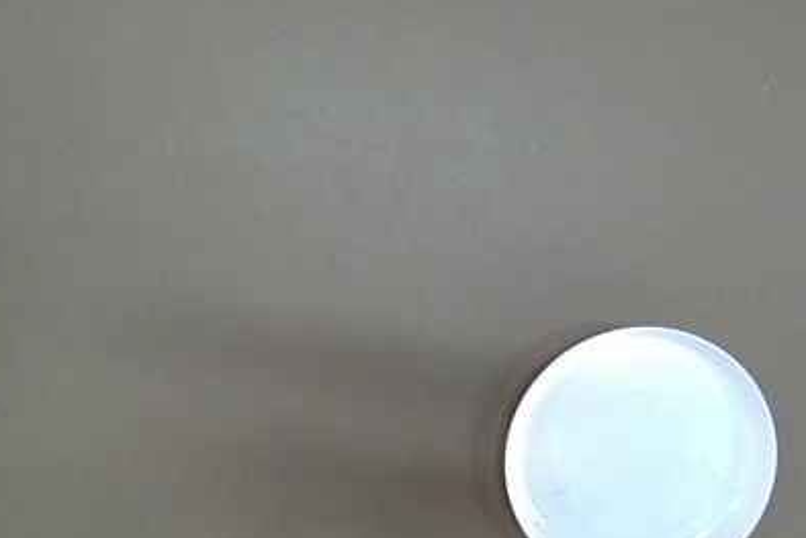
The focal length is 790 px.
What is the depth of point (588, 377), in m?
0.54
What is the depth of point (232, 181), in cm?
53.2
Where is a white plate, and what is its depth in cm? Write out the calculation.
Pixel: (639, 442)
Edge pixels: (506, 459), (776, 459)
Size in the image = 776 - 506 = 270 px
Actual size ~ 18.5 cm
Distance from the camera = focal length * actual size / size in the image = 790 * 18.5 / 270 = 54.1 cm
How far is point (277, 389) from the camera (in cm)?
54.7
